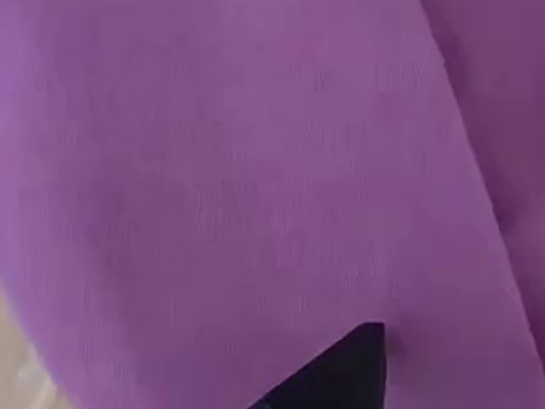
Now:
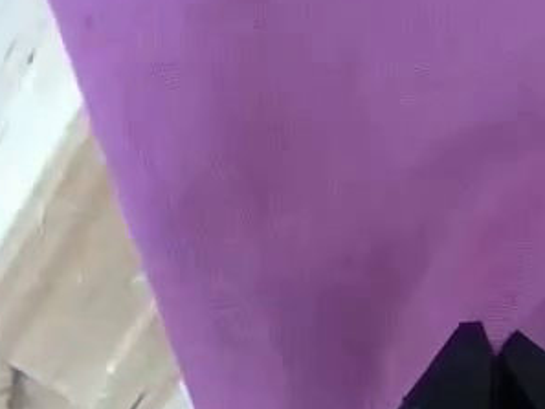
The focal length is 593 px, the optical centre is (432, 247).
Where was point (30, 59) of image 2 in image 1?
out of view
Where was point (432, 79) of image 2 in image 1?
[290, 128]
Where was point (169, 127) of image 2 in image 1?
[25, 214]
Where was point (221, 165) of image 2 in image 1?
[86, 246]
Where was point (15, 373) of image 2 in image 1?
out of view
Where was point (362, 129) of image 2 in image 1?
[227, 188]
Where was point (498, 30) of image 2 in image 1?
[348, 69]
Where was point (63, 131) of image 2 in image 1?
out of view
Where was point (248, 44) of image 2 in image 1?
[93, 119]
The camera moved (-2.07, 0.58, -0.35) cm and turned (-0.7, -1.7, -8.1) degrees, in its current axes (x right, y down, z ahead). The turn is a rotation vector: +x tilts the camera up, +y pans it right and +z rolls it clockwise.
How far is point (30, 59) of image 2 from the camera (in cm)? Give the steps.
Same point in image 1: out of view, so can't triangulate
Depth by eye: about 12.0 cm
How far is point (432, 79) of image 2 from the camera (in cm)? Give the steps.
Same point in image 1: (290, 128)
Lens distortion: small
Without the rotation = (290, 128) rotated by (0.7, 1.7, 8.1) degrees = (327, 104)
Disparity in x = 327 - 432 = -105 px
Pixels from centre = 327 - 432 = -105 px
Depth = (focal length * move right - pixels from centre * move ahead) / disparity = (593 * (-2.07) - (-105) * (-0.35)) / (-105) = (-1227.51 - 36.75) / (-105) = -1264.26 / (-105) = 12.0 cm
